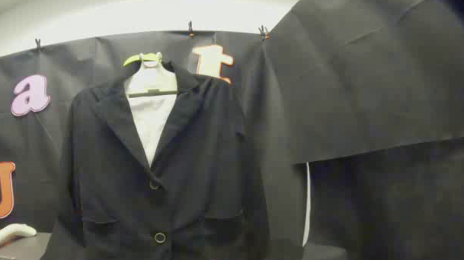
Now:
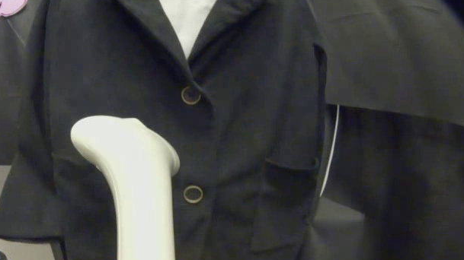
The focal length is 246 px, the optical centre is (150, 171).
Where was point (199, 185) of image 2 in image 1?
[163, 232]
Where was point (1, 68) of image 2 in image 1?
[33, 157]
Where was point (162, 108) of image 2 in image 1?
[139, 193]
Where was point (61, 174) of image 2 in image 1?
[88, 229]
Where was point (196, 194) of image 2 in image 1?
[161, 237]
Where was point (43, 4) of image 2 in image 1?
[68, 123]
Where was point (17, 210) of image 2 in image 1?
[59, 253]
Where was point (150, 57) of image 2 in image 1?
[130, 165]
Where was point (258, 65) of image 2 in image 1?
[194, 159]
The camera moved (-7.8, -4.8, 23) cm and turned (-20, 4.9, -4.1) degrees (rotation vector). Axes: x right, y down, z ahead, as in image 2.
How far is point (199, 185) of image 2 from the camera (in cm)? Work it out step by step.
In image 1: (163, 232)
Lens distortion: too large to triangulate
Estimated depth ≈ 28.4 cm
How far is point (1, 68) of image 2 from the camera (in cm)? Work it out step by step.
In image 1: (33, 157)
Lens distortion: too large to triangulate
Estimated depth ≈ 64.4 cm
